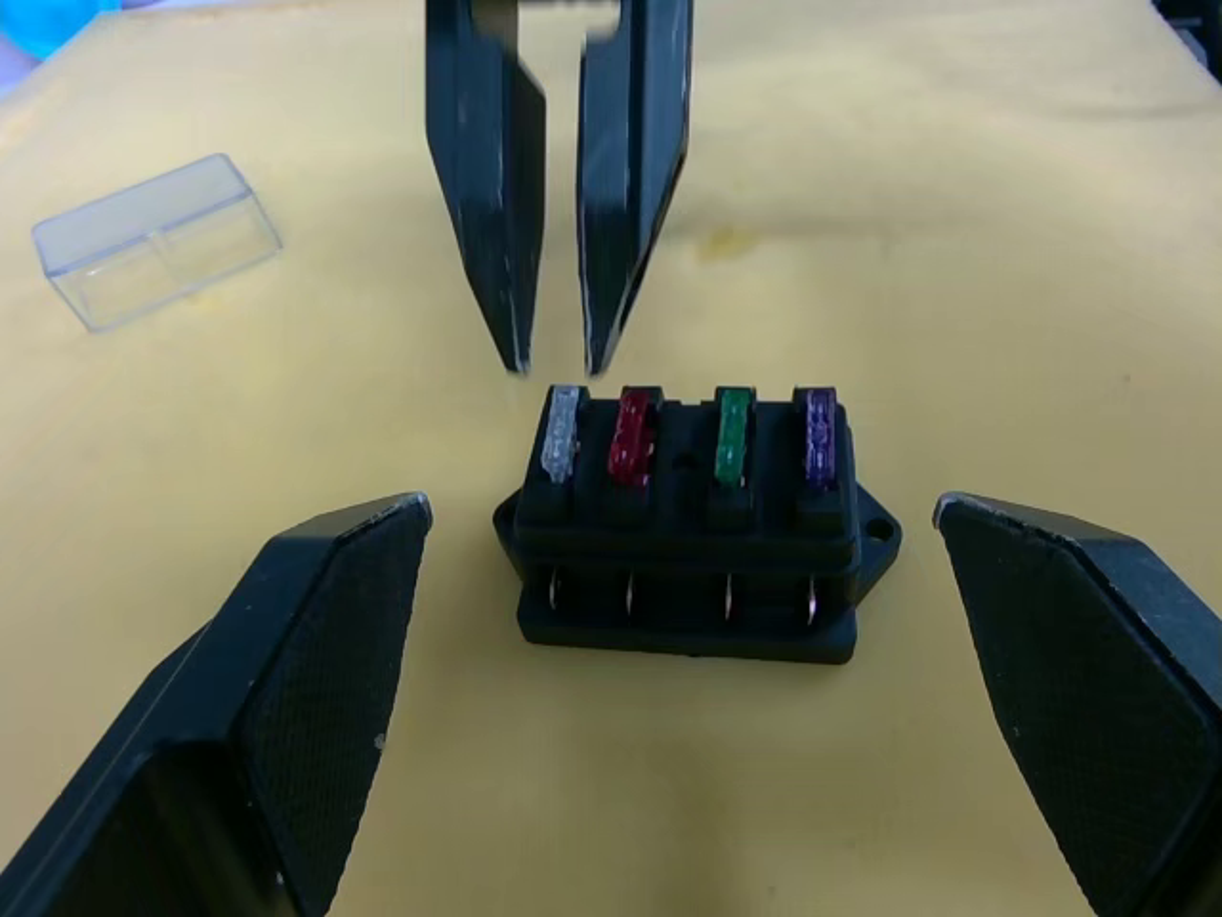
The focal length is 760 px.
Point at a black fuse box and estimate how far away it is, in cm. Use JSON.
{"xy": [669, 558], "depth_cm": 12.8}
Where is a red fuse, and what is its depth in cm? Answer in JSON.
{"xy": [631, 457], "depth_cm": 12.9}
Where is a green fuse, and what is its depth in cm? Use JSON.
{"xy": [736, 400], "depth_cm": 13.2}
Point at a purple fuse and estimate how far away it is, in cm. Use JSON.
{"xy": [821, 400], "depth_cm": 13.1}
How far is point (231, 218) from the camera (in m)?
0.246
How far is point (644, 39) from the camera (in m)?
0.114
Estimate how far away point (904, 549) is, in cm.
15.1
